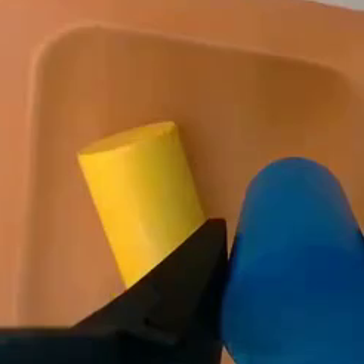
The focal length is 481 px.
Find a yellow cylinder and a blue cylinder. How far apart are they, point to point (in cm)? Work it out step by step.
Yellow cylinder: pixel (142, 199), depth ≈ 13.7 cm
Blue cylinder: pixel (300, 282), depth ≈ 7.6 cm
Gap in the image plane ≈ 3.8 cm
Depth gap = 13.7 - 7.6 = 6.1 cm
Total distance = √(gap in the image plane² + depth gap²) = √(3.8² + 6.1²) = 7.2 cm
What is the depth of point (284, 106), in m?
0.164
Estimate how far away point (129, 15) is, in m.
0.152
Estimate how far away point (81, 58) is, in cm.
15.0
